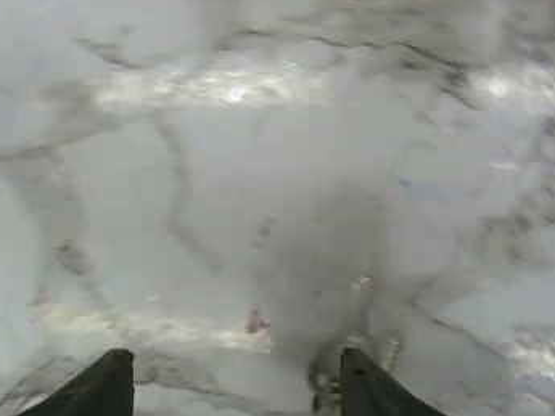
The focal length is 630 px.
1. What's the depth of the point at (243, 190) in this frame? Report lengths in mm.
203mm
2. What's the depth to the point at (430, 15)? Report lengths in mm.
188mm
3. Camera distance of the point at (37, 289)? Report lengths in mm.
222mm
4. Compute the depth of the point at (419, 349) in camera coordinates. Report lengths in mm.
193mm
